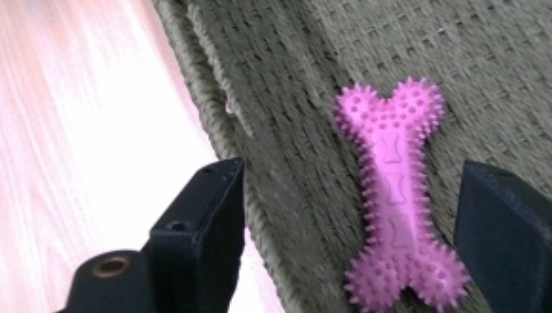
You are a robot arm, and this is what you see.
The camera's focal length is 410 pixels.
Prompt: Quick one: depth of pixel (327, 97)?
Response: Roughly 246 mm.

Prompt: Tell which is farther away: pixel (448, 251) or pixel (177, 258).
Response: Pixel (448, 251) is more distant.

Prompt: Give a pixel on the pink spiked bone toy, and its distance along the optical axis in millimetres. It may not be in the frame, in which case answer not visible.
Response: (397, 194), 195 mm

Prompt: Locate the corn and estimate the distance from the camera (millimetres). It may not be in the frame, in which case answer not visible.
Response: not visible

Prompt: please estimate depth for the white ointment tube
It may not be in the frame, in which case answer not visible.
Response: not visible

